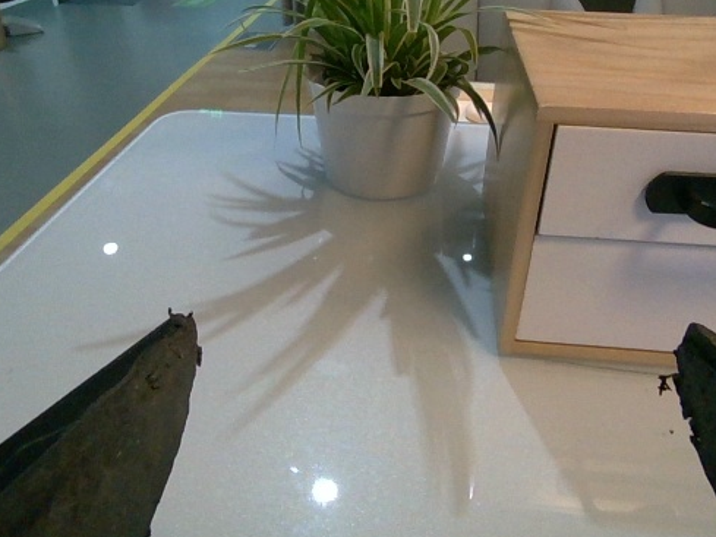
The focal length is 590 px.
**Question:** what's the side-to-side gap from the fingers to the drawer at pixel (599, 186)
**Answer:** 12.9 cm right

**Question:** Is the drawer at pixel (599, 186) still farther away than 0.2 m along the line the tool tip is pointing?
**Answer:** yes

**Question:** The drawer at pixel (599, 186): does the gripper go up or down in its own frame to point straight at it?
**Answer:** down

